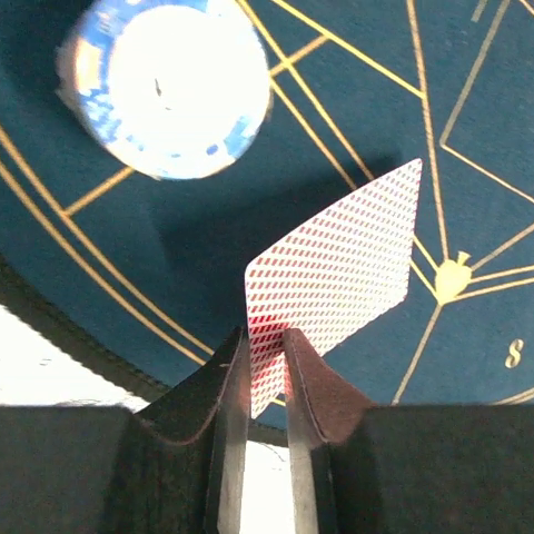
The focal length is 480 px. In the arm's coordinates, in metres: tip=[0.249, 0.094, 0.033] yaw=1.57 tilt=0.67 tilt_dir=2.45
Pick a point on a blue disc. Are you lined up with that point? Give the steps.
Blue disc: at (165, 71)
Spot straight below the gripper: (245, 308)
Error right in the image: about -0.031 m
Error up in the image: about 0.074 m
Image right, in the arm's axes = (cos(yaw), sin(yaw)) = (cos(1.57), sin(1.57)) = (0.001, 1.000)
Image up, in the arm's axes = (-sin(yaw), cos(yaw)) = (-1.000, 0.001)
Move = error right * image right + error up * image up = -0.031 * (0.001, 1.000) + 0.074 * (-1.000, 0.001) = (-0.074, -0.031) m
Target = tip + move = (0.249, 0.094) + (-0.074, -0.031) = (0.175, 0.063) m
Distance to move = sqrt((-0.074)^2 + (-0.031)^2) = 0.080 m
Lined up (within 0.02 m)? 0.080 >= 0.02, so no
